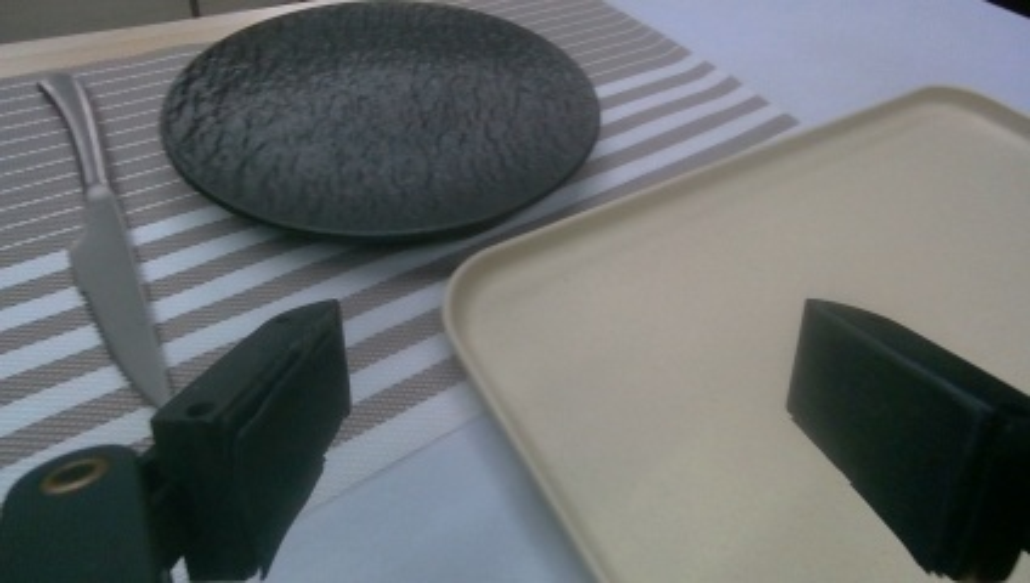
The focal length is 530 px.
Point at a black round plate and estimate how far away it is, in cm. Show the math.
Pixel: (377, 120)
Edge pixels: (161, 121), (598, 121)
Size in the image = 598 - 161 = 437 px
Physical size ≈ 20.3 cm
Distance from the camera = focal length * physical size / size in the image = 530 * 20.3 / 437 = 24.6 cm
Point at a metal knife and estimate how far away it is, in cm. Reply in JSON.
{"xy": [100, 256], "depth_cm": 20.8}
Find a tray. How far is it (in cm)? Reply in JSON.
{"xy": [623, 317], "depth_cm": 21.1}
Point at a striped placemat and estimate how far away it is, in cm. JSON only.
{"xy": [229, 273], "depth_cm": 21.1}
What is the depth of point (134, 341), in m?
0.18
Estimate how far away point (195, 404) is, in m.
0.06
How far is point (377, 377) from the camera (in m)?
0.19
